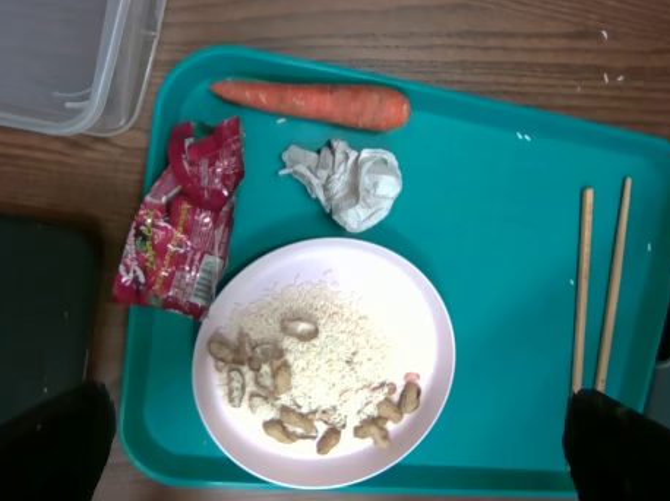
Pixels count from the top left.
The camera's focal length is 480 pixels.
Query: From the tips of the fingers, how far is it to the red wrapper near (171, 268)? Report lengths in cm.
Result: The straight-line distance between the gripper tips and the red wrapper is 23.3 centimeters.
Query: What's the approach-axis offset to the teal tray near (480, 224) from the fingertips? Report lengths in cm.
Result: Along the gripper's pointing direction, the teal tray lies ahead of the fingertips by 25.9 centimeters.
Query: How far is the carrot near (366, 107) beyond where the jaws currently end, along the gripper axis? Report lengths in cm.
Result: Along where the gripper points, the separation between its tips and the carrot is 24.1 centimeters.
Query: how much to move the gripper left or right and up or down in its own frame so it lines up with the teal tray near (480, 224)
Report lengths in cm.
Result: To center the teal tray near (480, 224) on the tool axis, the gripper moves 10.6 centimeters right and 7.7 centimeters down.
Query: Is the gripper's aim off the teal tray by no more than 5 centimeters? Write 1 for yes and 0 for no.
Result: 0
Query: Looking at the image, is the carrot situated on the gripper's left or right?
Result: To line up with the carrot, the gripper must shift right.
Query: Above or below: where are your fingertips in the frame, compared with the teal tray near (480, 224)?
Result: The fingertips appear below the teal tray near (480, 224) in the frame.
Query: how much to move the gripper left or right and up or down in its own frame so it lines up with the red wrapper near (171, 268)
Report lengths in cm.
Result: In the gripper frame, pointing the fingers straight at the red wrapper near (171, 268) calls for a shift of 10.7 centimeters left and 7.7 centimeters down.
